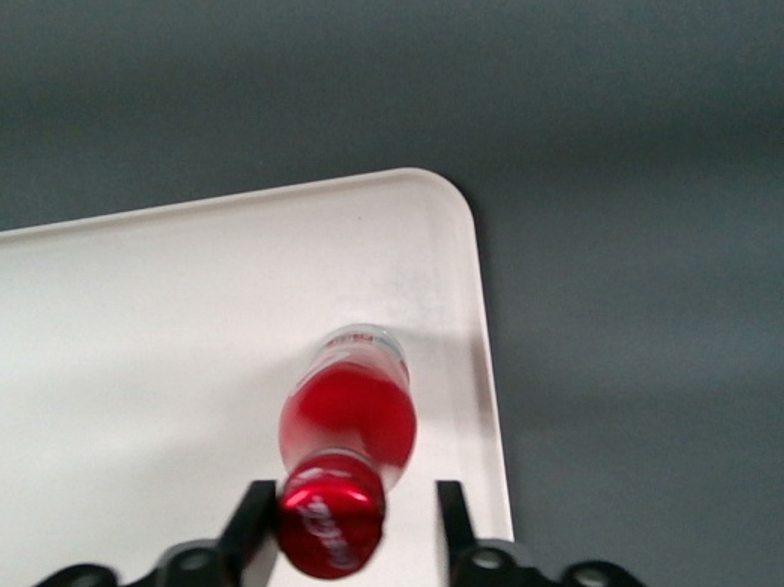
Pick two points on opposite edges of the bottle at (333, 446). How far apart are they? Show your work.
Physical span ≈ 4.4 cm
Edge pixels: (280, 428), (402, 471)
Span in pixels = √((402 − 280)² + (471 − 428)²) = 129 px
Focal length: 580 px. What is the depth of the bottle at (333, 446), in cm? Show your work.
Distance from the camera = focal length × physical span ÷ span in pixels = 580 × 4.4 ÷ 129 = 19.8 cm
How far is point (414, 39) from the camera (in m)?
0.30
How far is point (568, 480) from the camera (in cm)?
32.3
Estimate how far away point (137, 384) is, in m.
0.33
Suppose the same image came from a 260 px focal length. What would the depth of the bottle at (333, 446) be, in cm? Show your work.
Distance from the camera = focal length × physical span ÷ span in pixels = 260 × 4.4 ÷ 129 = 8.9 cm
